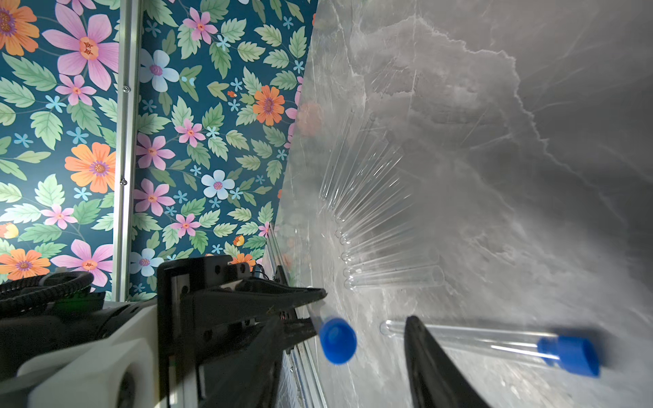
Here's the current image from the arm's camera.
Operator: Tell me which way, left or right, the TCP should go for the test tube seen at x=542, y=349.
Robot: right
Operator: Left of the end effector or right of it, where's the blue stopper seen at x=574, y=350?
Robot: right
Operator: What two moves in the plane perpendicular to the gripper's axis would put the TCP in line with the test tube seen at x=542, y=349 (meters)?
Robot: right 0.109; down 0.034
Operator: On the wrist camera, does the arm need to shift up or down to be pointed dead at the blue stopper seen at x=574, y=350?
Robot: down
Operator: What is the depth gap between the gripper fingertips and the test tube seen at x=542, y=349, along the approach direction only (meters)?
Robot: 0.014
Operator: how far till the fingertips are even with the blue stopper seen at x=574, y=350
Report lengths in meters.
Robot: 0.005
